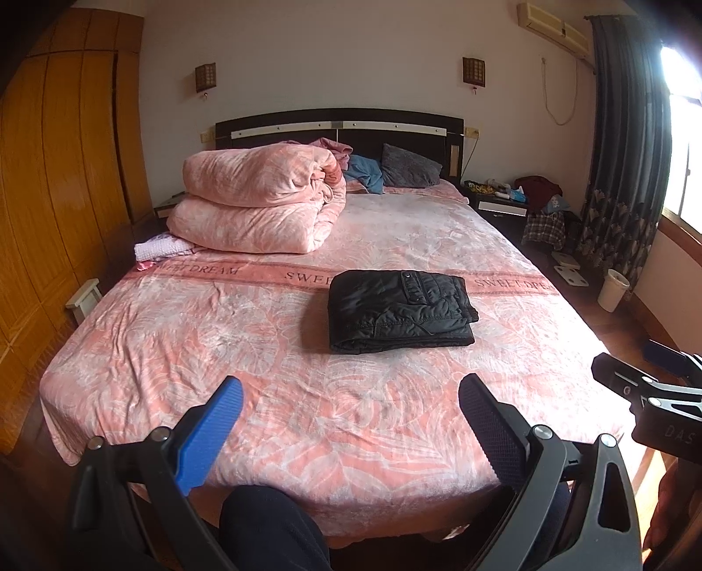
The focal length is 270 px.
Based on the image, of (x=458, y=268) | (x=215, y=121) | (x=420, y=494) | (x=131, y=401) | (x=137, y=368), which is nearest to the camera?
(x=420, y=494)

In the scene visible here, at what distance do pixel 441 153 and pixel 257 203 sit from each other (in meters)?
1.62

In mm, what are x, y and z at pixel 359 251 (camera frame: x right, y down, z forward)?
(31, -173, 958)

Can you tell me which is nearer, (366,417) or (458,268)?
(366,417)

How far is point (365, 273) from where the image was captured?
0.69 metres

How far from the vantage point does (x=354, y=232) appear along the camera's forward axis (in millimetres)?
1096

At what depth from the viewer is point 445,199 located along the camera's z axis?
159.9 centimetres

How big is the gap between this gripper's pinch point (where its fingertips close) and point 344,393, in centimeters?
37.9

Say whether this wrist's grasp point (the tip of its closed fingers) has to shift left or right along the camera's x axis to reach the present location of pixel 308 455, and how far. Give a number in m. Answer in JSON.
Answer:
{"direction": "left", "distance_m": 0.066}

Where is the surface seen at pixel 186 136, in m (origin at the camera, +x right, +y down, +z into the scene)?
(-1.429, -1.417, 1.705)

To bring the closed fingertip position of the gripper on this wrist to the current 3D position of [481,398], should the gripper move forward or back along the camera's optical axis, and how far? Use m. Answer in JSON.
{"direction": "back", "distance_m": 0.036}

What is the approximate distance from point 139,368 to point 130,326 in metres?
0.20

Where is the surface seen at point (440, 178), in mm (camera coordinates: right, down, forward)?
(675, -909, 1811)

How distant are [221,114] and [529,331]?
8.017ft

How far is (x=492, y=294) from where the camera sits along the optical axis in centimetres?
74.5

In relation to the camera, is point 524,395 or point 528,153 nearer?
point 524,395

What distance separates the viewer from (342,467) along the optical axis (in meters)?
0.36

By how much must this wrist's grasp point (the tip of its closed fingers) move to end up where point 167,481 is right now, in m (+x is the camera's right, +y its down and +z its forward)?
(-0.051, 0.016, -0.081)

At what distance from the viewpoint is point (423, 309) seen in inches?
22.12

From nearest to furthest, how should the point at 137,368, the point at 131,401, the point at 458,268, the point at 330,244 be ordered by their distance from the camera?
the point at 131,401
the point at 137,368
the point at 458,268
the point at 330,244

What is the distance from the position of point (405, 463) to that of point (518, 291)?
2.231ft

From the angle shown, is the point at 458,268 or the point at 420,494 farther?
the point at 458,268

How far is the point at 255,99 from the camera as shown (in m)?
1.59

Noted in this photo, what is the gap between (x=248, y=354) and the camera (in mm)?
553

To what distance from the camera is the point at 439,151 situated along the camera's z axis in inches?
71.24

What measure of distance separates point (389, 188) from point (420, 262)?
0.97 m

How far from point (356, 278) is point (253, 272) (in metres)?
0.36
